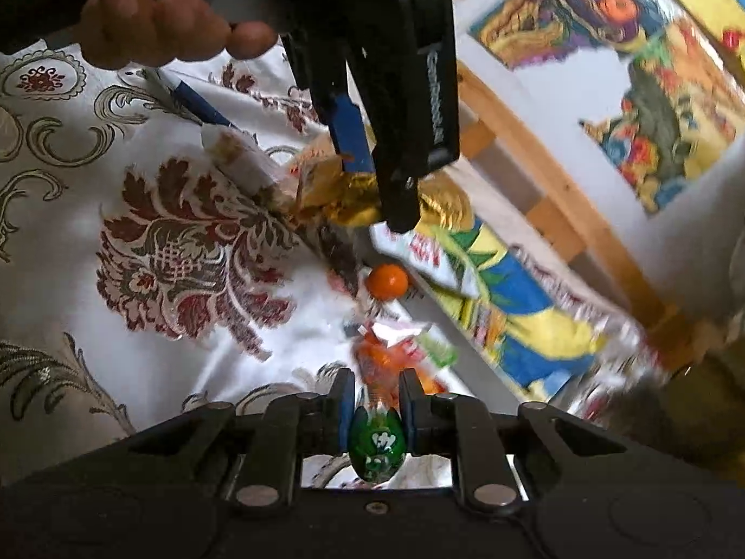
what's the camera-frame offset from the gold foil packet at [350, 194] to the orange-green wrapper at [405, 346] (left/right, up/down, forward/back)? In m, please. Positive means right and up and forward. Answer in JSON. -> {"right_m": 0.033, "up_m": -0.090, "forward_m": 0.095}
Thinking about the small green wrapped candy at [378, 445], would the orange ball at [389, 282] need to go farther away from the camera or closer to the camera to end up in the same spot? Answer in JSON. -> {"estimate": "closer"}
Can you confirm whether the orange ball at [389, 282] is narrower than 0.06 m? Answer in JSON. -> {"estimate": true}
If someone slid the small green wrapped candy at [378, 445] over to the orange ball at [389, 282], would it travel up or down in the frame? Answer in JSON. -> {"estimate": "up"}
